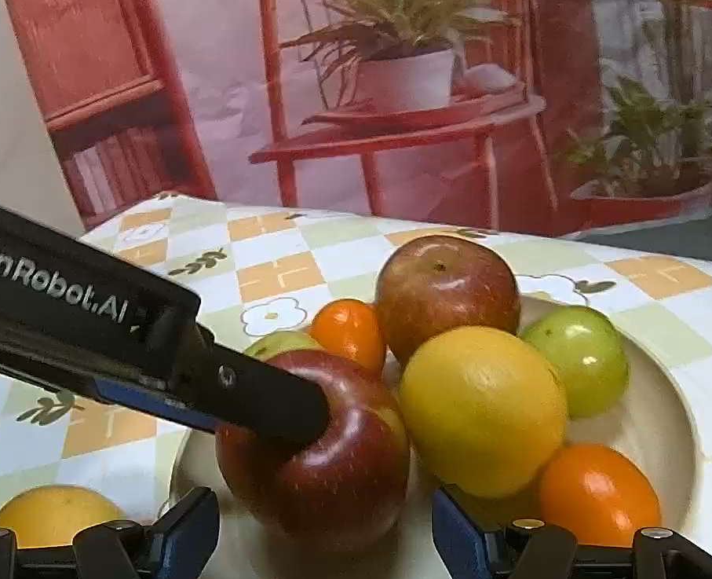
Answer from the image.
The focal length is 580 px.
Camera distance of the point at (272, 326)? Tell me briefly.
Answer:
Somewhere near 34.3 centimeters.
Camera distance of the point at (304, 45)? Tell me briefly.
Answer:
Somewhere near 77.9 centimeters.
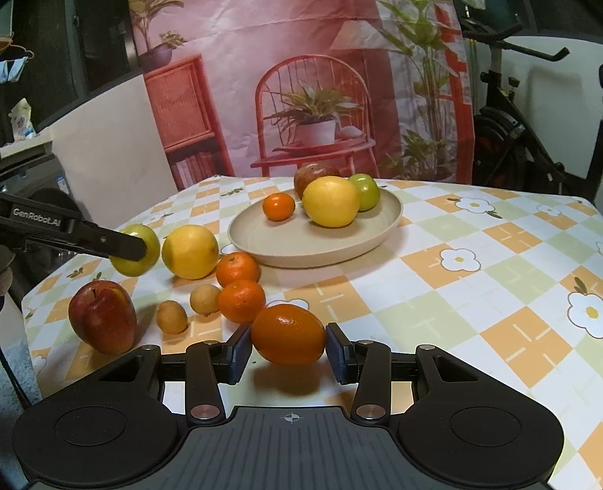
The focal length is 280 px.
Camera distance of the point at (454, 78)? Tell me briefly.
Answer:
Somewhere near 81.8 centimeters.
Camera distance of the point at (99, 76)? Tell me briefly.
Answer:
Somewhere near 96.4 centimeters.
